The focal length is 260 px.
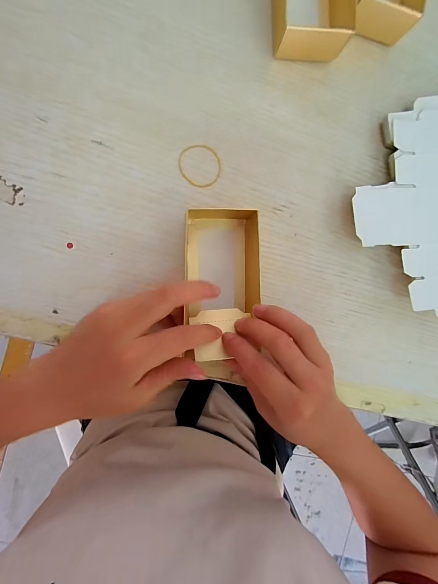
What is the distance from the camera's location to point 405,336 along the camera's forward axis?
0.270 m

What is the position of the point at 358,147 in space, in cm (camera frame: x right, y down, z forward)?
(13.3, -13.8, 25.2)

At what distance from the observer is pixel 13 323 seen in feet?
0.680

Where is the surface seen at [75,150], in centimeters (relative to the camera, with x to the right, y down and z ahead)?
(-11.4, -11.3, 21.0)

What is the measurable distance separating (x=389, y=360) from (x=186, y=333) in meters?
0.220

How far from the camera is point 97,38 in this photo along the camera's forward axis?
21.1 centimetres

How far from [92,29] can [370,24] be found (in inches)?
9.27

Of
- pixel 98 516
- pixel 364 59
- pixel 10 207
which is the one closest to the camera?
pixel 98 516

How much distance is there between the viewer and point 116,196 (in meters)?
0.218

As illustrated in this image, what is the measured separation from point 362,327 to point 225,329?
0.472 feet

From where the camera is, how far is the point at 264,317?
0.196m

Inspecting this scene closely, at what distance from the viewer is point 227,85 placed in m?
0.227

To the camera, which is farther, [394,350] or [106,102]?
[394,350]

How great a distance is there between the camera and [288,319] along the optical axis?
0.613 ft

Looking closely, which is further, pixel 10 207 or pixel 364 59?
pixel 364 59

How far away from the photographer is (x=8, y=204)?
20.4 centimetres

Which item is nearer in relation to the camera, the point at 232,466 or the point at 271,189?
the point at 271,189

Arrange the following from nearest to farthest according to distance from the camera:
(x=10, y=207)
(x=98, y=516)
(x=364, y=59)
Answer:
(x=98, y=516)
(x=10, y=207)
(x=364, y=59)

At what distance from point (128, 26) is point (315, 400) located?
0.320m

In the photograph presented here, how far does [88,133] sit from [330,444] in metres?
0.320

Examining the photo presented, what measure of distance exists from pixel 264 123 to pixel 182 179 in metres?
0.089

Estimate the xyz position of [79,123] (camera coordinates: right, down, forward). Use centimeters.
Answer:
(-11.0, -13.4, 21.0)

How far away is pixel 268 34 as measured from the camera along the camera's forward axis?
9.03 inches
